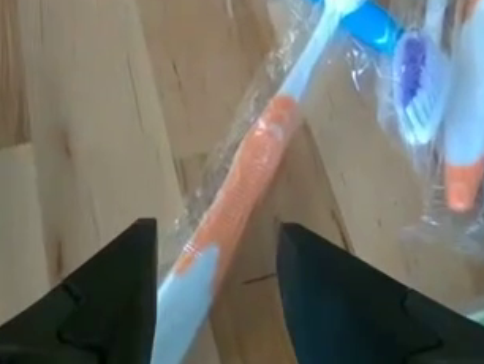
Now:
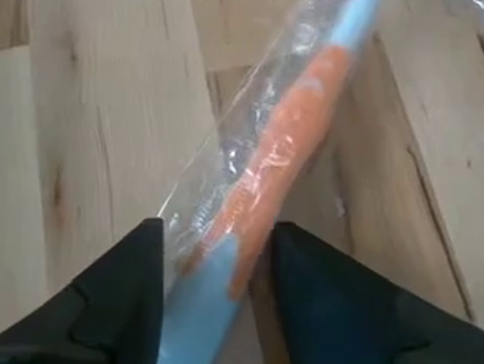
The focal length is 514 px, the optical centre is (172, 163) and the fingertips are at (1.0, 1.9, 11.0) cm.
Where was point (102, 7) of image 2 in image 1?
[88, 108]
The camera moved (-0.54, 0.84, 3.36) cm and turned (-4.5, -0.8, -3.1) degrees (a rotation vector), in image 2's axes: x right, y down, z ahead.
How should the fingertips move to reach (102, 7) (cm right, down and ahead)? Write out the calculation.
Same point in image 1: (88, 108)
Lens distortion: small
Corrected for the turn = (88, 108) rotated by (4.5, 0.8, 3.1) degrees = (99, 63)
Shift in y = 63 − 7 = 56 px
Pixels from centre = 63 − 163 = -100 px
Depth = (focal length × move down − pixels from centre × move ahead) ÷ shift = (514 × 0.84 − (-100) × 3.36) ÷ 56 = (431.76 − (-336)) ÷ 56 = 767.76 ÷ 56 = 13.7 cm
Right of the camera = (x − centre x) × depth ÷ focal length = (102 − 172) × 13.7 ÷ 514 = -1.9 cm
Down from the camera = (y − centre y) × depth ÷ focal length = (7 − 163) × 13.7 ÷ 514 = -4.2 cm
Offset = (right, down, depth) − fingertips = (-1.9, -4.2, 13.7) − (1.0, 1.9, 11.0) = (-2.9, -6.1, 2.7) cm
Would the fingertips close on that exact spot? no
